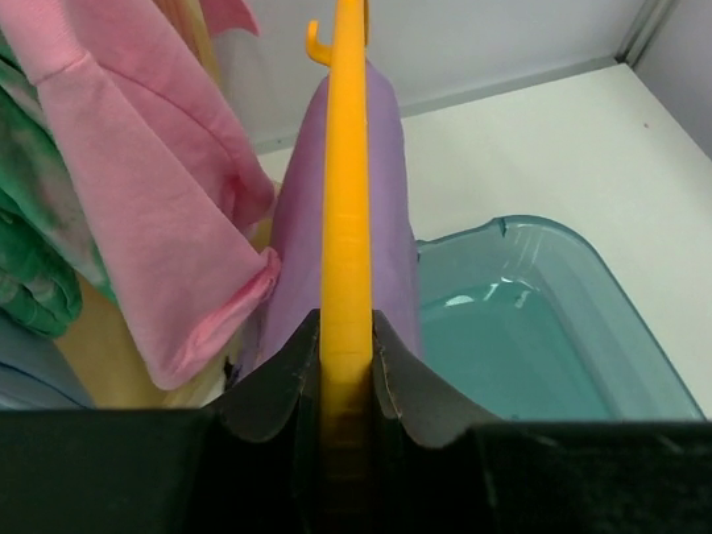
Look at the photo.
Estimate the depth separation of the spot at pixel (397, 94) relative to the spot at pixel (342, 402).
Answer: approximately 630 mm
So how much further back is the spot at pixel (584, 33) than the spot at pixel (215, 104), then?
Answer: approximately 518 mm
Range to the spot at pixel (551, 37)?
Answer: approximately 740 mm
Checking: how far is the spot at pixel (698, 92) from my camera right now?
Answer: approximately 733 mm
Taking depth into account, what's the distance between the spot at pixel (584, 33) and the spot at pixel (427, 78)?
Answer: approximately 251 mm
From the viewpoint of this shot, is the spot at pixel (427, 78) under 300 mm away? Reply YES or NO.
Answer: NO
